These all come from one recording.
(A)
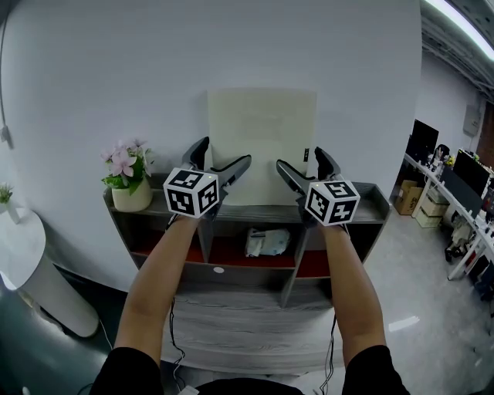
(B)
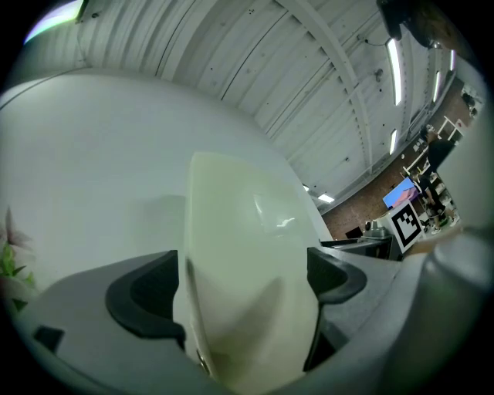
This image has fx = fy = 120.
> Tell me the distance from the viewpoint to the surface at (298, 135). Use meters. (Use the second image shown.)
1.64 meters.
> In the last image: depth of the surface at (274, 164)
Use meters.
0.61 meters.
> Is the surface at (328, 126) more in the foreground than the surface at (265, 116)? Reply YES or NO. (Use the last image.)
NO.
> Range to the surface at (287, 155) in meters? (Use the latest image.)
1.95 meters.
